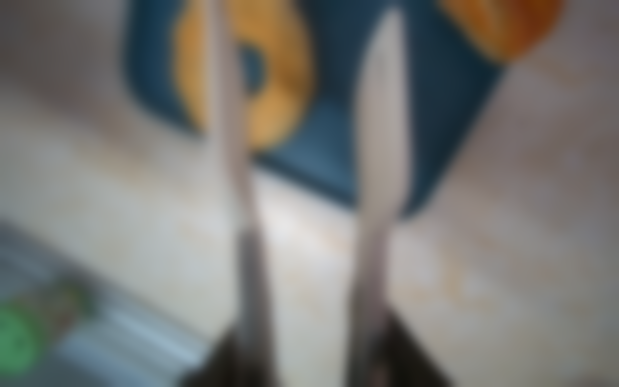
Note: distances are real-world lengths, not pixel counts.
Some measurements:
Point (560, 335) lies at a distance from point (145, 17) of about 446 mm.
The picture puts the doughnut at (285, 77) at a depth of 147 mm.
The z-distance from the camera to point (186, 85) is 158 mm.
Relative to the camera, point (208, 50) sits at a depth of 73 mm.
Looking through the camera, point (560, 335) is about 201 mm away.
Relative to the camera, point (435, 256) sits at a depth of 197 mm.
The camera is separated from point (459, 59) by 155 mm.
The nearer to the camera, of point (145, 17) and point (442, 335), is point (145, 17).
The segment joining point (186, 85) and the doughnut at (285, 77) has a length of 74 mm.
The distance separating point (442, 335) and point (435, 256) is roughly 83 mm.
